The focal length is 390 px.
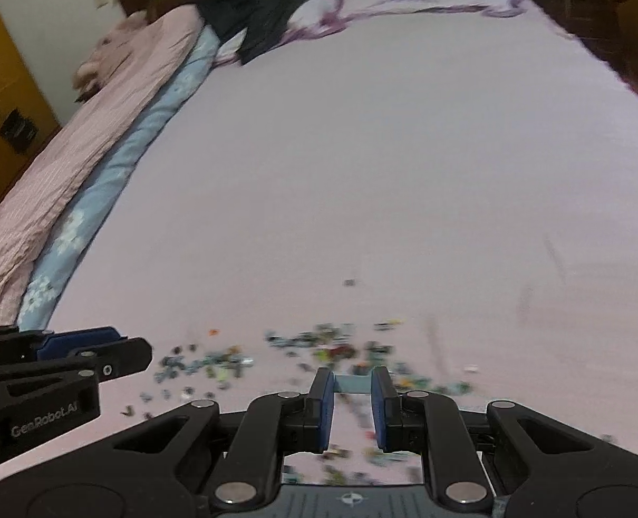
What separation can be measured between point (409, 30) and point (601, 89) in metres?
0.67

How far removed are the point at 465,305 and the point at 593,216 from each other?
0.25m

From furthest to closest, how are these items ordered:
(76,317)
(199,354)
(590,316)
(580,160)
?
1. (76,317)
2. (580,160)
3. (199,354)
4. (590,316)

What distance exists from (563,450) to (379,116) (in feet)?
2.55

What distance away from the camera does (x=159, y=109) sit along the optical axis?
3.654 feet

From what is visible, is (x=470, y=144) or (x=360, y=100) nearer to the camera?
(x=470, y=144)

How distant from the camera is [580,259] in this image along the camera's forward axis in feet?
1.37

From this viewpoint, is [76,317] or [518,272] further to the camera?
[76,317]

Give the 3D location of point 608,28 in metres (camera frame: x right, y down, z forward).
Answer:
(1.235, -1.063, 1.154)

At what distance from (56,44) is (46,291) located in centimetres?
215.9

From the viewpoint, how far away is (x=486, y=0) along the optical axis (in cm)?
118.5

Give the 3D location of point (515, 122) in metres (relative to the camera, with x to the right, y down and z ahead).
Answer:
(0.363, -0.265, 0.645)

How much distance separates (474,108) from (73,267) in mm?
896

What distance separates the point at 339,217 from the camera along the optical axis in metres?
0.58

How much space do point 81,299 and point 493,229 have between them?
0.72 m

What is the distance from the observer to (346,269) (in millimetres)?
508

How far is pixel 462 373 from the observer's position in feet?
1.22

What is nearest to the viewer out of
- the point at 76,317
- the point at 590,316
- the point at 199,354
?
the point at 590,316

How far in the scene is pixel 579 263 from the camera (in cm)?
41.4

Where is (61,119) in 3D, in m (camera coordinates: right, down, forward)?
(-1.831, -1.004, 2.223)

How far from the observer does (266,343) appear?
0.47 m

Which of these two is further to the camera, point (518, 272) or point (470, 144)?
point (470, 144)

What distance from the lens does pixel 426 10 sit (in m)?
1.24
